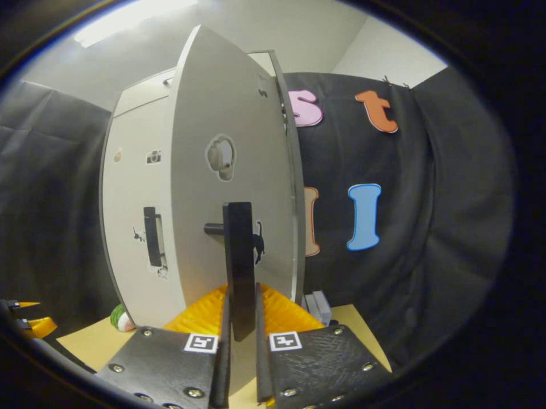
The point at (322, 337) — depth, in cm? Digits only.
6.0
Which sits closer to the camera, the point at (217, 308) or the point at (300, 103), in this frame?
point at (217, 308)
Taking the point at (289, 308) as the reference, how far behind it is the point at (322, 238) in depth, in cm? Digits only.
61.9
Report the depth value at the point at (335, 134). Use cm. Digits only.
68.1
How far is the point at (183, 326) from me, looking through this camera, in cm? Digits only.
6.7
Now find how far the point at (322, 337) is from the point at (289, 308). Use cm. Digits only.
4.1
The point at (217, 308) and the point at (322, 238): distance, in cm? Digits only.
67.4
